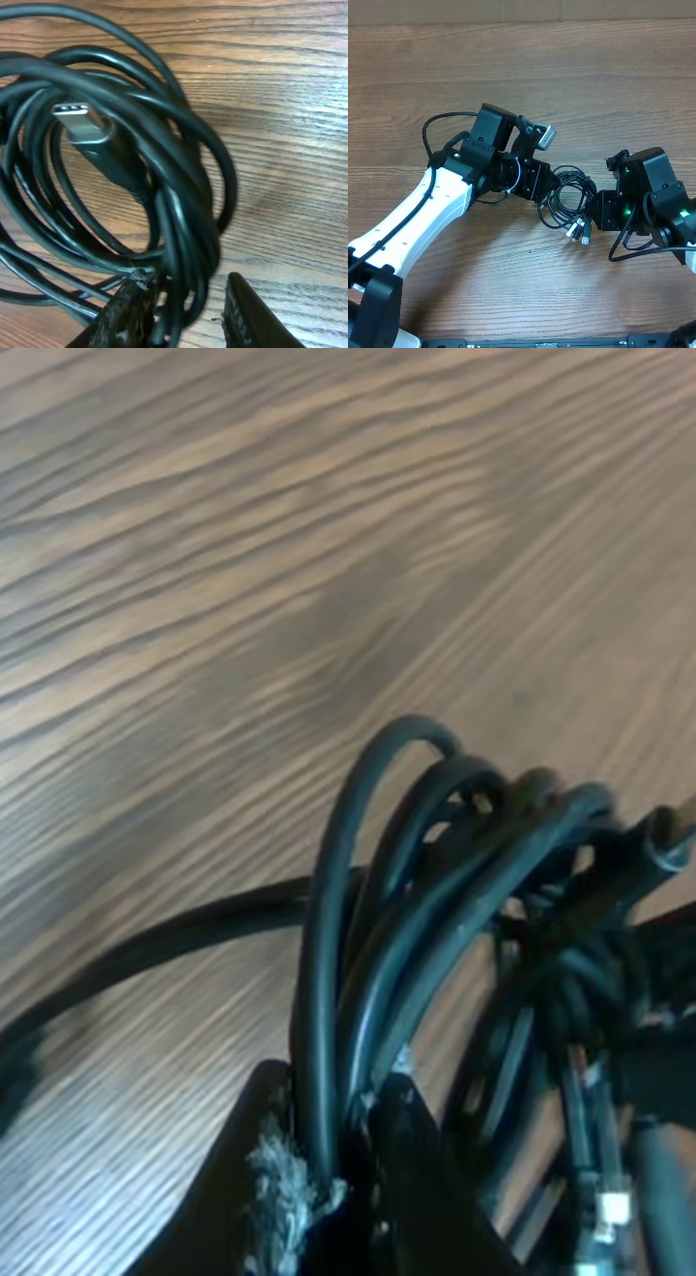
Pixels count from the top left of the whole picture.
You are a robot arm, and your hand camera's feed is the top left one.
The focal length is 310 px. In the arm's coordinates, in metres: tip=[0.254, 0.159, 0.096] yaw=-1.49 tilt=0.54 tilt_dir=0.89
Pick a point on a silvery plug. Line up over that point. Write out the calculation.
Silvery plug: at (81, 120)
Spot straight below the gripper: (201, 279)
Gap right in the picture ~ -0.018 m
Gap up in the picture ~ 0.048 m
Picture right, in the arm's axes = (cos(yaw), sin(yaw)) = (cos(-1.49), sin(-1.49)) = (0.081, -0.997)
Picture up, in the arm's axes = (-sin(yaw), cos(yaw)) = (0.997, 0.081)
Move = gap right * picture right + gap up * picture up = -0.018 * (0.081, -0.997) + 0.048 * (0.997, 0.081) = (0.046, 0.022) m
Goal = tip + move = (0.254, 0.159) + (0.046, 0.022) = (0.300, 0.181) m
Length of the move = sqrt(0.046**2 + 0.022**2) = 0.051 m
Lined up before moving (within 0.02 m)? 0.051 >= 0.02, so no
